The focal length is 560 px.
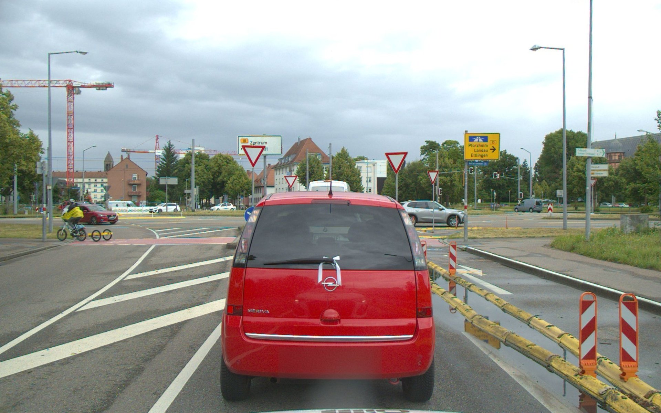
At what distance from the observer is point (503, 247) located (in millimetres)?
19286

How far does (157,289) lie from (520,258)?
386 inches

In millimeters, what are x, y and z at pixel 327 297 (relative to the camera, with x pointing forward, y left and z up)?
(3890, 58, -633)

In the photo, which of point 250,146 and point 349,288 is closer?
point 349,288

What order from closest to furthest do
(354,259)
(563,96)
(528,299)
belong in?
(354,259)
(528,299)
(563,96)

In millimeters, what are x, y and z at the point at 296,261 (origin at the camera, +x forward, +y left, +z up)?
(3897, 273, -391)

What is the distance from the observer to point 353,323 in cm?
390

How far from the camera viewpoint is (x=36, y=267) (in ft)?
50.0

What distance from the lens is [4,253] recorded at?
60.2ft

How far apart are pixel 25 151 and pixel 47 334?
1213 inches

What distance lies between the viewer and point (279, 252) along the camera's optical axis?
392 cm

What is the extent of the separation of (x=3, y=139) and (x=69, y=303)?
2942 cm

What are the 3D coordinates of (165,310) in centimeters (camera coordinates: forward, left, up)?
(804, 247, -149)

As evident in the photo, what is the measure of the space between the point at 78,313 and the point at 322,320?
5.73 meters

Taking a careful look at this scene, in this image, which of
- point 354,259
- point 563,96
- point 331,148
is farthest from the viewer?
point 331,148

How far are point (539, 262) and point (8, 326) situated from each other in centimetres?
1194

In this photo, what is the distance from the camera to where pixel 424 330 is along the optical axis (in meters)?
3.96

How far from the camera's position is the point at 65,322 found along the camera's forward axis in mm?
7555

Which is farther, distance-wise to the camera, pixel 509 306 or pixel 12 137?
pixel 12 137

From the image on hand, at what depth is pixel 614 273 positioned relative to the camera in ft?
38.6

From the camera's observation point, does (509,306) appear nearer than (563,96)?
Yes

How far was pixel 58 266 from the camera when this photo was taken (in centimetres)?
1521

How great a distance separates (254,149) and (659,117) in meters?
17.2
